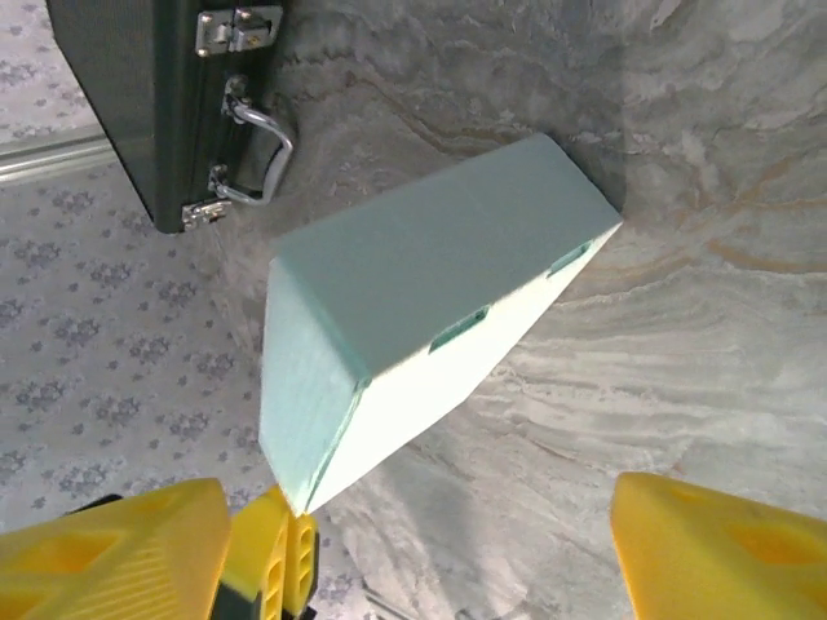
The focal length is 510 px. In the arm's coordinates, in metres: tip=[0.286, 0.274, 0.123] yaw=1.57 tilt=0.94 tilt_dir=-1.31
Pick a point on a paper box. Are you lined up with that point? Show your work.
Paper box: at (401, 297)
Spot straight below the gripper: (716, 290)
Error right in the picture ≈ -0.035 m
Error up in the picture ≈ 0.018 m
Picture right, in the arm's axes = (cos(yaw), sin(yaw)) = (cos(1.57), sin(1.57)) = (0.001, 1.000)
Picture up, in the arm's axes = (-sin(yaw), cos(yaw)) = (-1.000, 0.001)
Move = error right × picture right + error up × picture up = -0.035 × (0.001, 1.000) + 0.018 × (-1.000, 0.001) = (-0.018, -0.035) m
Goal = tip + move = (0.286, 0.274) + (-0.018, -0.035) = (0.268, 0.239) m
Distance to move = √((-0.018)² + (-0.035)²) = 0.039 m
Lined up (within 0.02 m)? 0.039 ≥ 0.02, so no
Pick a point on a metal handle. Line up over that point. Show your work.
Metal handle: at (237, 106)
Spot straight below the gripper: (716, 290)
Error right in the picture ≈ -0.251 m
Error up in the picture ≈ 0.007 m
Picture right, in the arm's axes = (cos(yaw), sin(yaw)) = (cos(1.57), sin(1.57)) = (0.001, 1.000)
Picture up, in the arm's axes = (-sin(yaw), cos(yaw)) = (-1.000, 0.001)
Move = error right × picture right + error up × picture up = -0.251 × (0.001, 1.000) + 0.007 × (-1.000, 0.001) = (-0.007, -0.251) m
Goal = tip + move = (0.286, 0.274) + (-0.007, -0.251) = (0.279, 0.023) m
Distance to move = √((-0.007)² + (-0.251)²) = 0.251 m
Lined up already (within 0.02 m)? 0.251 ≥ 0.02, so no
